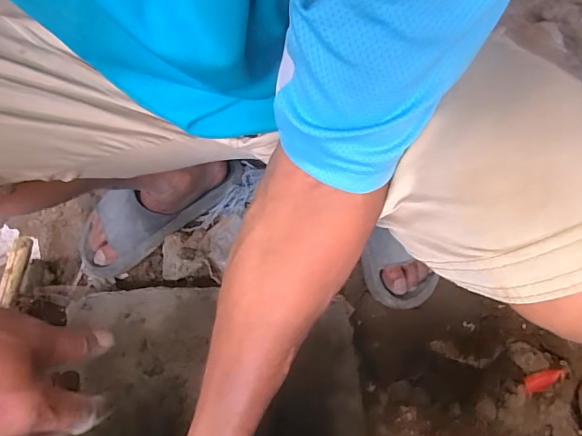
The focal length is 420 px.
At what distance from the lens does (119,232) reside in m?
0.62

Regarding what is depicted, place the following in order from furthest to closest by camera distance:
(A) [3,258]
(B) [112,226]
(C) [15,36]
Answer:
(A) [3,258] → (B) [112,226] → (C) [15,36]

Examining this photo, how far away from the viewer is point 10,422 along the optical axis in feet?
0.86

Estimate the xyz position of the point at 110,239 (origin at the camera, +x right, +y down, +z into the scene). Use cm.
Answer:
(-26.7, 3.1, 62.2)

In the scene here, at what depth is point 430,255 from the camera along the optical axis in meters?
0.28

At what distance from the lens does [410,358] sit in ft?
1.93

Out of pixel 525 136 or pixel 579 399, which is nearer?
pixel 525 136

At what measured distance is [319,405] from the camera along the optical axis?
536 millimetres

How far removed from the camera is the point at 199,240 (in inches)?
26.09

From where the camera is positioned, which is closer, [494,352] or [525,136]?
[525,136]

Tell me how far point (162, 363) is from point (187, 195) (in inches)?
9.28

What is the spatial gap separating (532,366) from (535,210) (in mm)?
451

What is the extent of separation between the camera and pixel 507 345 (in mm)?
577

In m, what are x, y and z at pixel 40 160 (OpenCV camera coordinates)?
(-0.221, -0.052, 0.370)

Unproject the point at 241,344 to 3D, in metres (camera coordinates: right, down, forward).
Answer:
(-0.035, 0.091, 0.305)

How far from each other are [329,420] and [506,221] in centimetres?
40.2

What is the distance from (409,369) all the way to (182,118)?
0.45 metres

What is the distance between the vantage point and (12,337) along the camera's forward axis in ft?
0.88

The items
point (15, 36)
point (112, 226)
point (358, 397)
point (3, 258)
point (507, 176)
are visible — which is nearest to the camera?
point (507, 176)

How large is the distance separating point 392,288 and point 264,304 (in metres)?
0.34

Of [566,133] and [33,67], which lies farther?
[33,67]

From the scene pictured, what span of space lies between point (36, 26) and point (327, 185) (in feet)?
0.98

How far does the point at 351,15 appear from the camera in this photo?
19.7 centimetres
